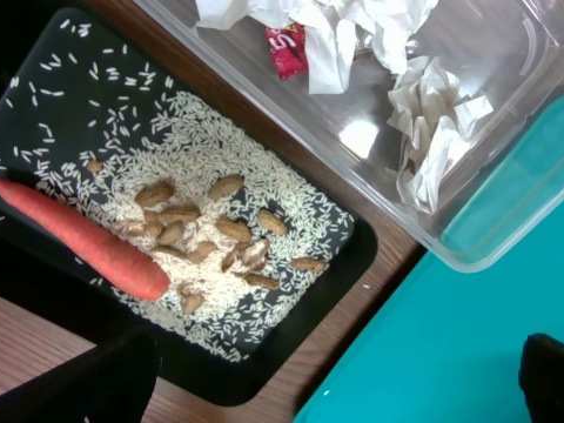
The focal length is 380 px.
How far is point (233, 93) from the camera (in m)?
0.27
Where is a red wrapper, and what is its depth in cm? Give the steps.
Location: (286, 39)
Edges: (284, 28), (295, 75)
Apparent size = √((295 - 284)² + (75 - 28)²) = 48 px
Physical size ≈ 2.7 cm
Distance = focal length · physical size / apparent size = 380 · 2.7 / 48 = 21.4 cm
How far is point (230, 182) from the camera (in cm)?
28.0
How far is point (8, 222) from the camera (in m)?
0.27
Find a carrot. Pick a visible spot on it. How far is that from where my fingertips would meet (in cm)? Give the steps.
Where the fingertips would meet: at (336, 347), depth ≈ 9.5 cm
Carrot: at (116, 259), depth ≈ 26.8 cm
Ahead = object depth - fingertip depth = 26.8 - 9.5 = 17.3 cm
Right of the fingertips ≈ -15.7 cm
Down from the fingertips ≈ -0.1 cm
Total distance = √(ahead² + right² + down²) = √(17.3² + (-15.7)² + (-0.1)²) = 23.4 cm
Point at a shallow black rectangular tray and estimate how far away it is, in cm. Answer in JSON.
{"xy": [19, 264], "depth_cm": 27.1}
